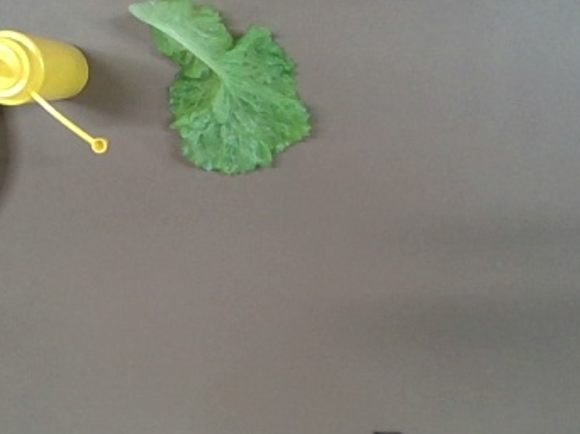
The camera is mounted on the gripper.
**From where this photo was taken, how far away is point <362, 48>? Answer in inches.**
That's 21.9 inches.

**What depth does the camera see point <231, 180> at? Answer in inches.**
Looks like 22.6 inches.

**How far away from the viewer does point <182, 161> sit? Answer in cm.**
About 56.6 centimetres from the camera.

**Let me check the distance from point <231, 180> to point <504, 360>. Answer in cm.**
It comes to 30.3 centimetres.

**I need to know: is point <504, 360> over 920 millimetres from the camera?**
No.

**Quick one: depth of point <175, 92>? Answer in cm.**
I'd estimate 54.8 centimetres.

